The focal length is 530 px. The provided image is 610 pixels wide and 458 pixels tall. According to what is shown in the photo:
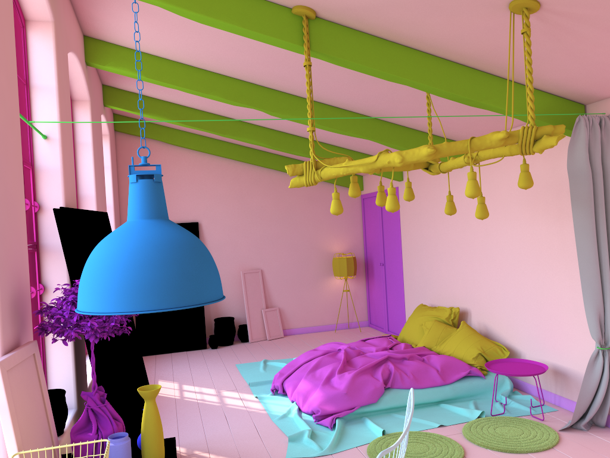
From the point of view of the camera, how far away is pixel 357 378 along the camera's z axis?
5.51 metres

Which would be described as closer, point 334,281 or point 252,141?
point 252,141

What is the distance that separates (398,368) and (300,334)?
4.32 meters

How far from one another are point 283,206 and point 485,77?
5.77m

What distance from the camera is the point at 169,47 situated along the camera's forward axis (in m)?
5.44

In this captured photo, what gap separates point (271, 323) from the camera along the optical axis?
965 centimetres

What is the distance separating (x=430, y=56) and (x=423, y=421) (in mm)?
3380

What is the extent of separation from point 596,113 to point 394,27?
6.44 feet

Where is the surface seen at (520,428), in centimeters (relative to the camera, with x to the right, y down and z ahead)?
(196, 175, 480)

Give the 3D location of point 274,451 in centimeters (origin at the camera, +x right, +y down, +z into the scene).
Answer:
(-27, 191, 468)

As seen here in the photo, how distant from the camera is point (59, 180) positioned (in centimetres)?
392

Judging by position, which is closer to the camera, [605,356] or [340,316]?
[605,356]

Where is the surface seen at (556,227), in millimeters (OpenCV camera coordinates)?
(2517, -76, 5295)

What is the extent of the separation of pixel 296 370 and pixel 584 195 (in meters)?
3.73

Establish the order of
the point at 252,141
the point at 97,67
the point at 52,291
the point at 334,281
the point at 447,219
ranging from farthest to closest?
the point at 334,281 > the point at 252,141 > the point at 447,219 > the point at 97,67 > the point at 52,291

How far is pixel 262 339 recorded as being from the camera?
31.3 feet

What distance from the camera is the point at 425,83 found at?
14.4ft

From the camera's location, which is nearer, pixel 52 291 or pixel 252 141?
pixel 52 291

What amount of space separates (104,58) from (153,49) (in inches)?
21.6

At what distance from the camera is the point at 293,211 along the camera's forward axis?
9972mm

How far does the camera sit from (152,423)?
2575 mm

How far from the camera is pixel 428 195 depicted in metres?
7.76

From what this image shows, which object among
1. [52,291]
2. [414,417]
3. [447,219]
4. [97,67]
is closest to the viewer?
[52,291]
